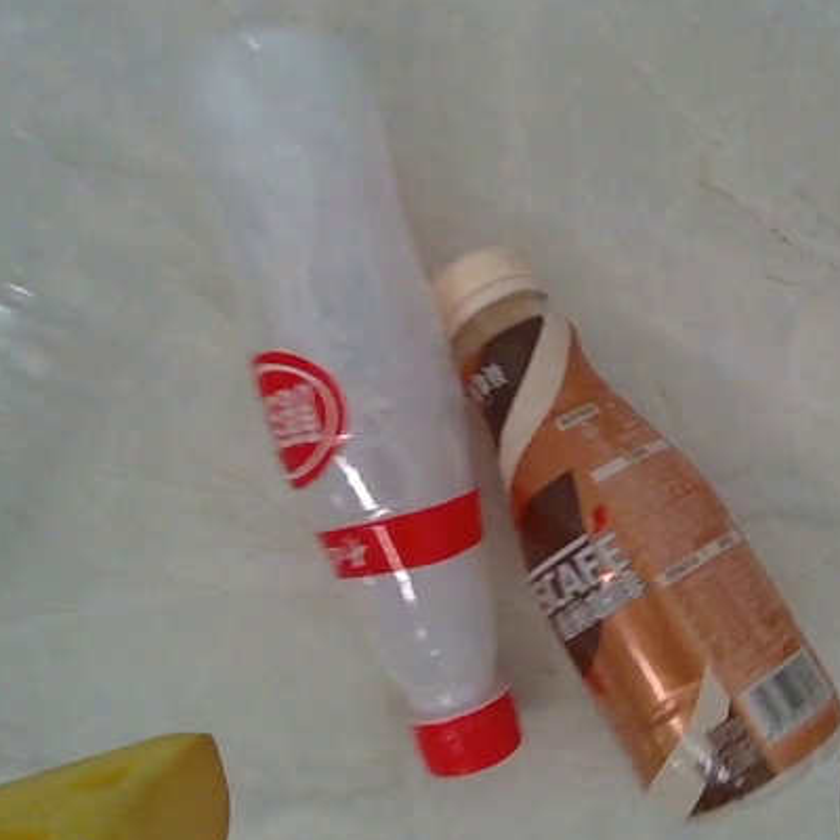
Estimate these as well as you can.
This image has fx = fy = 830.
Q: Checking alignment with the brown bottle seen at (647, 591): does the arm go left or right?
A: Right
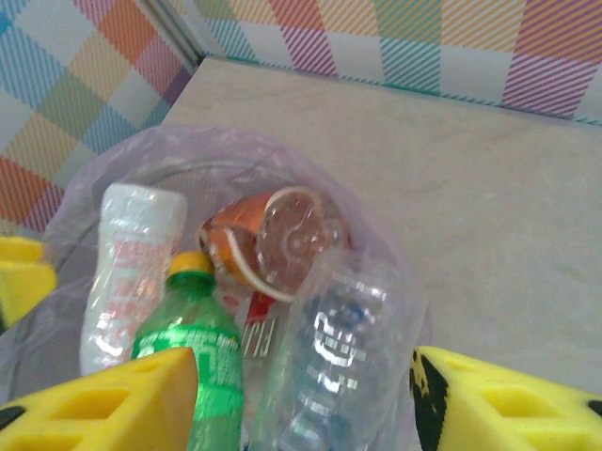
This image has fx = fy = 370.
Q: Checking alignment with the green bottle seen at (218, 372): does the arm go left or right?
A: Left
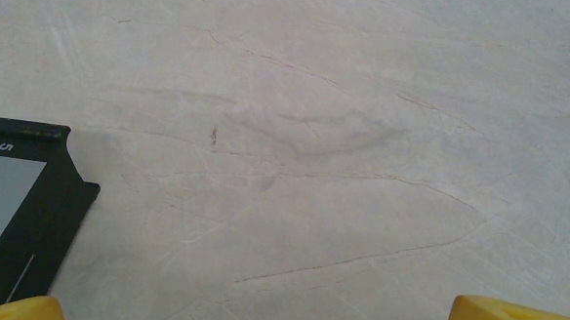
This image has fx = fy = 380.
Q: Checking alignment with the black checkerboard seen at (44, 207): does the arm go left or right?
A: Left
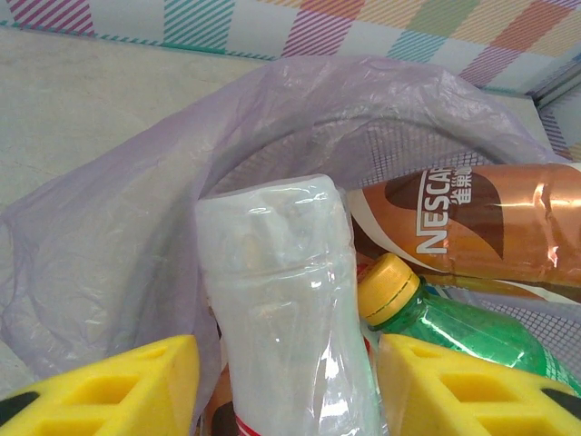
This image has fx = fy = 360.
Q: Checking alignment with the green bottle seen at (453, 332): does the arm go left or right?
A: Right
